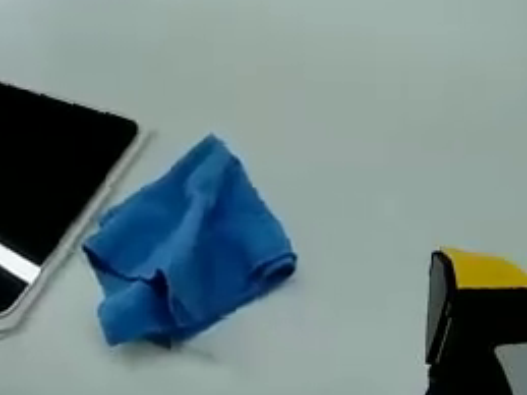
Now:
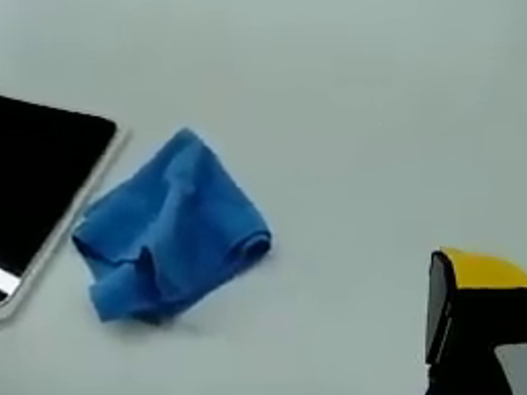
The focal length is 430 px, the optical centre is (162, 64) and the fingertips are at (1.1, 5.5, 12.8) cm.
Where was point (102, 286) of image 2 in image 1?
[113, 304]
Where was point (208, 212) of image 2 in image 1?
[230, 229]
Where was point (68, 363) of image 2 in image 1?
[71, 381]
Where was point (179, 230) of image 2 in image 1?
[198, 248]
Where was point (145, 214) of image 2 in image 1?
[164, 226]
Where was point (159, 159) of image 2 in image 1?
[182, 167]
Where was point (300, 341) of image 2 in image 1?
[316, 373]
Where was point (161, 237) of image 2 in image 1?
[178, 255]
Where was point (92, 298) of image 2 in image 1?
[100, 319]
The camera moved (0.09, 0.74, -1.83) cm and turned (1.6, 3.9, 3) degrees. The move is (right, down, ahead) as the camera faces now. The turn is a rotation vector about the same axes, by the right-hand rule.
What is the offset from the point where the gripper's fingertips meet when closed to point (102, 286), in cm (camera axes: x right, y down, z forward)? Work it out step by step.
Same point in image 1: (113, 304)
Lens distortion: too large to triangulate
Depth by eye ≈ 17.9 cm
Right of the camera ≈ -2.8 cm
Down from the camera ≈ 10.3 cm
Offset = (right, down, depth) − fingertips = (-2.8, 10.3, 17.9) − (1.1, 5.5, 12.8) = (-3.9, 4.8, 5.1) cm
Between the fingers? no
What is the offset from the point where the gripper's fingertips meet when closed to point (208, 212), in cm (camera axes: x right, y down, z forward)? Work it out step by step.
Same point in image 1: (230, 229)
Lens distortion: too large to triangulate
Depth by eye ≈ 21.1 cm
Right of the camera ≈ 2.4 cm
Down from the camera ≈ 7.6 cm
Offset = (right, down, depth) − fingertips = (2.4, 7.6, 21.1) − (1.1, 5.5, 12.8) = (1.3, 2.1, 8.3) cm
Between the fingers? no
